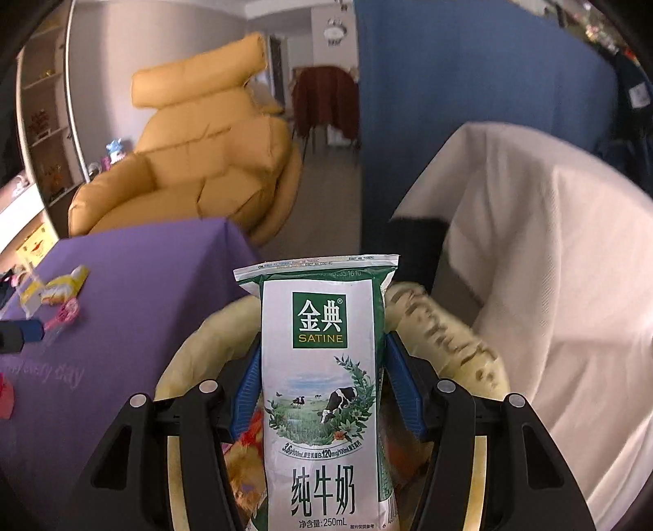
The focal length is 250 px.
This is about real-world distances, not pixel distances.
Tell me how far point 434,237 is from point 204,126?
924mm

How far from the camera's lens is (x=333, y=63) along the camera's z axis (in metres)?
2.975

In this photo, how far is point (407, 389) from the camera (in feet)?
0.265

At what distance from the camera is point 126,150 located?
1.616 meters

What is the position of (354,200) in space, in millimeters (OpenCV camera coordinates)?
(181, -486, 1592)

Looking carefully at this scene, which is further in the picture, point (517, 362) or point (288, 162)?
point (288, 162)

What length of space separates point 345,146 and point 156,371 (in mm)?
2869

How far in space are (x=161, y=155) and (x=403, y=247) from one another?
0.946m

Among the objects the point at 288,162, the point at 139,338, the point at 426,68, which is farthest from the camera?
the point at 288,162

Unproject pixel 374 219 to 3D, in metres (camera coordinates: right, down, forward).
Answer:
(0.091, -0.106, 0.465)

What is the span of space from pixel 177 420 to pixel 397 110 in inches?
16.94

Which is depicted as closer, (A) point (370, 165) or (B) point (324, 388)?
(B) point (324, 388)

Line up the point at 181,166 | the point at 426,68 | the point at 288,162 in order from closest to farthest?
the point at 426,68 → the point at 288,162 → the point at 181,166

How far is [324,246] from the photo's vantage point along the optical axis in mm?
1222

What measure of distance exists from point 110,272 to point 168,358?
0.200 meters

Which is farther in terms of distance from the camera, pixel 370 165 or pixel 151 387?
pixel 370 165

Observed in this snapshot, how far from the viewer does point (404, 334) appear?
16.1cm

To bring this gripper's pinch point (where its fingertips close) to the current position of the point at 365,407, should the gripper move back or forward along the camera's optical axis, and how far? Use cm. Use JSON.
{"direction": "back", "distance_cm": 3.5}

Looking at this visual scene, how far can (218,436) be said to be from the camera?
60 mm

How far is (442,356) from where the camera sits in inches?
5.48

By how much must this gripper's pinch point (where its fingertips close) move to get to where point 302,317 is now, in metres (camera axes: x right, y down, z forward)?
(-0.012, -0.018, -0.020)

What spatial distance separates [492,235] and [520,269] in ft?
0.195

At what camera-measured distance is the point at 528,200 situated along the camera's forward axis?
150 millimetres

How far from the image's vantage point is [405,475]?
0.109m

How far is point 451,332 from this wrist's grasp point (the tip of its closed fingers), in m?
0.080

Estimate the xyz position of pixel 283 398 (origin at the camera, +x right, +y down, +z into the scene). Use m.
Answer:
(-0.018, 0.050, 0.093)

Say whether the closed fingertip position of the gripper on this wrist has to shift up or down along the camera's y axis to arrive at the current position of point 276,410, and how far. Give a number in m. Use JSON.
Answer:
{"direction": "down", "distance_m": 0.019}
